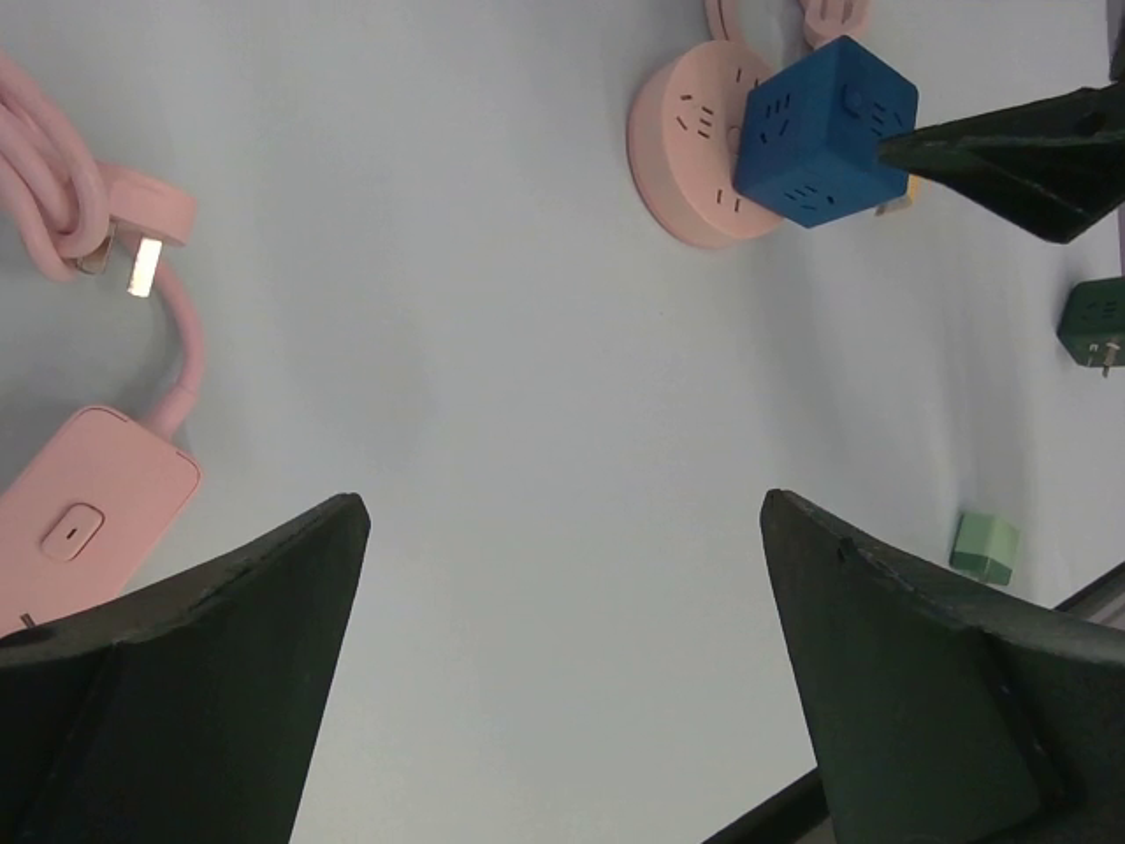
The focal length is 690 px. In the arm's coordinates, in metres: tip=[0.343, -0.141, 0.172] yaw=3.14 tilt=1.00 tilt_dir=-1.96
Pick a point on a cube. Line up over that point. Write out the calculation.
Cube: pixel (823, 132)
Spot straight below the gripper: (372, 474)
Offset right in the picture ≈ 0.179 m
Offset up in the picture ≈ 0.149 m
Picture right, in the arm's axes = (cos(yaw), sin(yaw)) = (cos(3.14), sin(3.14)) = (-1.000, 0.002)
Picture up, in the arm's axes = (-sin(yaw), cos(yaw)) = (-0.002, -1.000)
Move = offset right · picture right + offset up · picture up = 0.179 · (-1.000, 0.002) + 0.149 · (-0.002, -1.000) = (-0.179, -0.149) m
New position = tip + move = (0.343, -0.141) + (-0.179, -0.149) = (0.164, -0.290) m
Distance to move = √((-0.179)² + (-0.149)²) = 0.233 m
Already lined up (within 0.02 m)? 0.233 ≥ 0.02, so no
